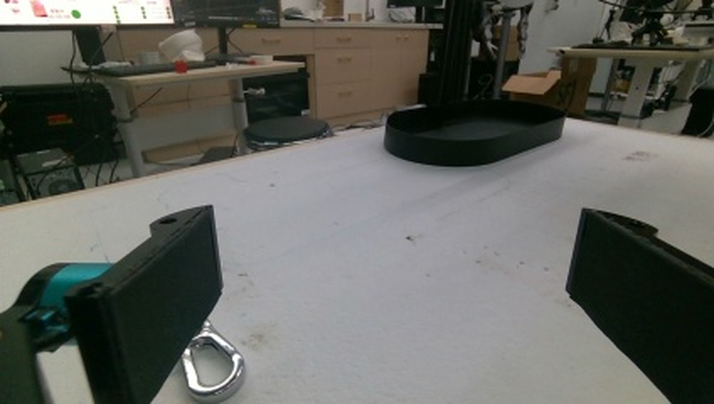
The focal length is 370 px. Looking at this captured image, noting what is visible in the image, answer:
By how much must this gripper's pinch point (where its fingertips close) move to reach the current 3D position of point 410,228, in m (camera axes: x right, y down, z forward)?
(0.030, 0.012, 0.162)

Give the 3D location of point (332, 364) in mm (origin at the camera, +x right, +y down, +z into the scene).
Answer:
(-11, 73, 164)

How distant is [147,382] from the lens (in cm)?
6.0

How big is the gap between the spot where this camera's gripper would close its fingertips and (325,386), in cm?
8.5

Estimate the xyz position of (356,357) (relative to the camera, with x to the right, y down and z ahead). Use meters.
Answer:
(0.000, 0.072, 0.168)

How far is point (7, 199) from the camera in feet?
3.605

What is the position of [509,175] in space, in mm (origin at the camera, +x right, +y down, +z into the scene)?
(156, -27, 373)

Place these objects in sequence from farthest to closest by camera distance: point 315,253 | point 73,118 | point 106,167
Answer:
point 106,167
point 73,118
point 315,253

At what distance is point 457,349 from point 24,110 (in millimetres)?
2598

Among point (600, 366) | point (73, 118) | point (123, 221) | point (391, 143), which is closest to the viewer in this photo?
point (600, 366)

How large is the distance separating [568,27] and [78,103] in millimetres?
3791

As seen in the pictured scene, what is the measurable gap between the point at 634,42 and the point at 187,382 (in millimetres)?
2314

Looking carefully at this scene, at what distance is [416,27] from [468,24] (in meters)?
1.801

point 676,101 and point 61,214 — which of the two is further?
point 676,101

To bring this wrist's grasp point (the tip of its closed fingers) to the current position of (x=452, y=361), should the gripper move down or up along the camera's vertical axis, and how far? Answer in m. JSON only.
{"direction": "down", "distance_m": 0.065}

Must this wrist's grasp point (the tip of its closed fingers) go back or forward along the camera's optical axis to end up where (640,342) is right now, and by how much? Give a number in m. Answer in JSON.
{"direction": "back", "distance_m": 0.042}

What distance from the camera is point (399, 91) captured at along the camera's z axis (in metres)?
3.278

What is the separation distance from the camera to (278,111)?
8.613 ft

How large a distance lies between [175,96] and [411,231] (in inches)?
80.11

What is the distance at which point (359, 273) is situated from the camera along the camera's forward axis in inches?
8.89

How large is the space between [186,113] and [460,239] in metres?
1.952

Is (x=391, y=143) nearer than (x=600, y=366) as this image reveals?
No

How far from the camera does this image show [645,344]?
0.231ft

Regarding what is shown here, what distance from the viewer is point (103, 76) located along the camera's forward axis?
49.84 inches

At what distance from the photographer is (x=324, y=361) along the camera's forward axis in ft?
0.545

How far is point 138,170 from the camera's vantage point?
1.671 metres

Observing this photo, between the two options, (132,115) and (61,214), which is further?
(132,115)
